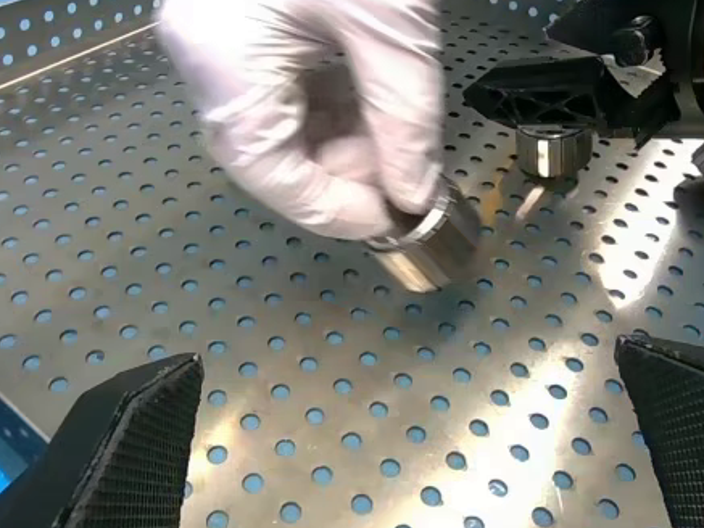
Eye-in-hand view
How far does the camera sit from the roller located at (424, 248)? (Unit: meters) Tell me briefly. The roller located at (424, 248) sits about 0.218 m away.
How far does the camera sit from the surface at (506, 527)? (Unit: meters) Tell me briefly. The surface at (506, 527) sits about 0.188 m away.
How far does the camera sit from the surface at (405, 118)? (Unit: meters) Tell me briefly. The surface at (405, 118) sits about 0.177 m away.
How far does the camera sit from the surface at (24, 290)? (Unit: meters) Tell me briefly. The surface at (24, 290) sits about 0.245 m away.
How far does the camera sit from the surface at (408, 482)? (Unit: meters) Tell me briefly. The surface at (408, 482) sits about 0.197 m away.
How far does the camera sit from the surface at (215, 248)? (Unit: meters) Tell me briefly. The surface at (215, 248) sits about 0.267 m away.
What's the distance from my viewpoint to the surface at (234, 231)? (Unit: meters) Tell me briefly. About 0.276 m from the camera.
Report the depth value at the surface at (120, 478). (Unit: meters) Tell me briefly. Maybe 0.070 m.
